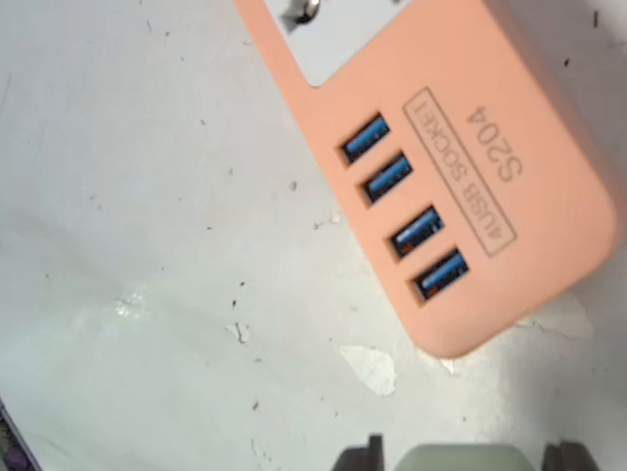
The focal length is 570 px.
please estimate depth for the surface at (592,24)
About 11.6 centimeters.
How distant is the surface at (332,130) from the surface at (280,301)?
About 6.7 centimeters.
How far is the surface at (427,218) located from the surface at (592,24)?
About 5.8 centimeters.
Work out how far the surface at (332,130) is from the camera's viewpoint.
About 12.6 centimeters.
Depth check: which is nearer the camera, the surface at (444,184) or the surface at (41,266)?
The surface at (444,184).
How far off is the surface at (427,218) from whoever took this picture?
About 11.4 centimeters.
